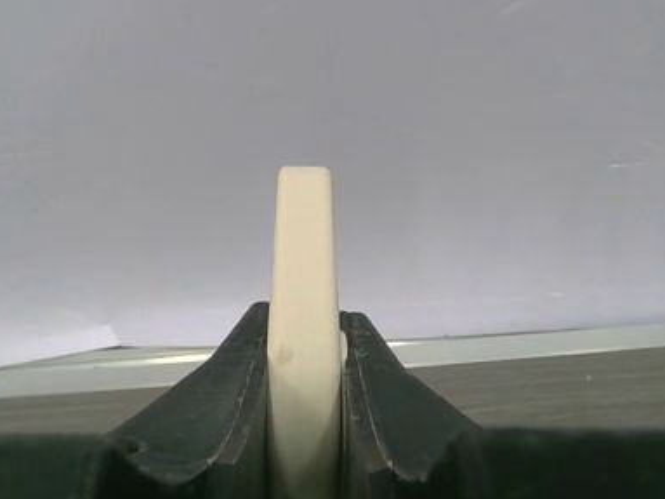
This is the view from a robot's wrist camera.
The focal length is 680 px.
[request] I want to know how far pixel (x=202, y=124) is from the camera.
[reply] approximately 0.398m
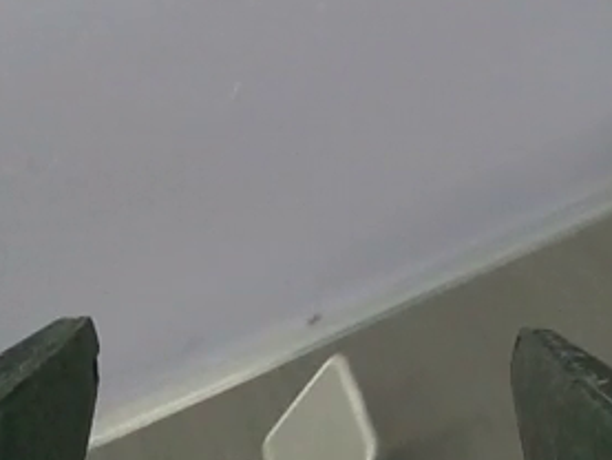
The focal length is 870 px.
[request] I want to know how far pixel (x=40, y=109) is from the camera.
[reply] approximately 0.507m
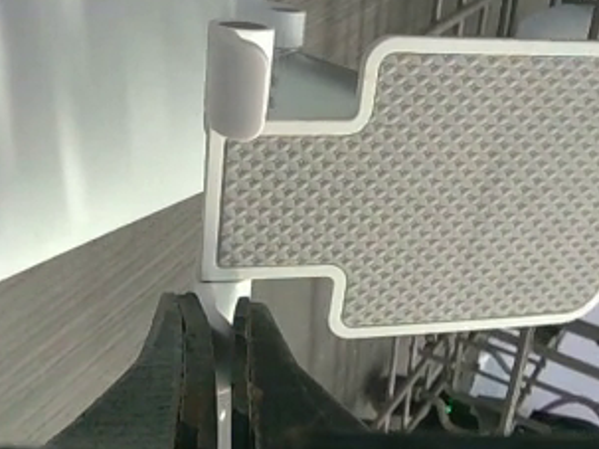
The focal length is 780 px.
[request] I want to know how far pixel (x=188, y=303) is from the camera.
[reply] approximately 0.134m
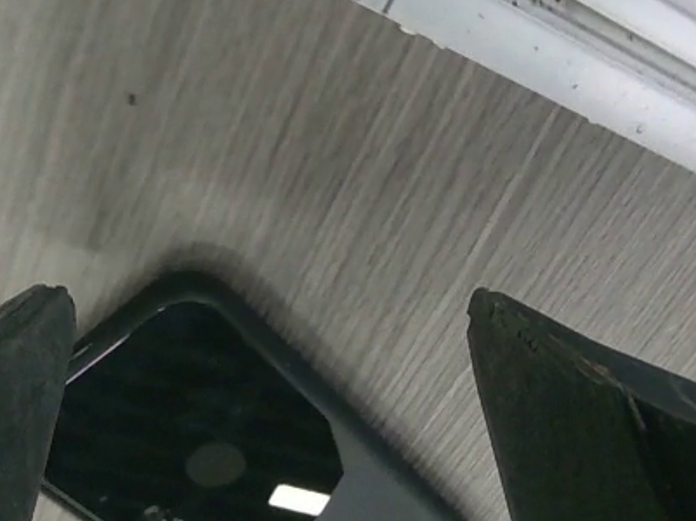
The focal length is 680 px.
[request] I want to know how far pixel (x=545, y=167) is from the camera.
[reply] approximately 0.173m
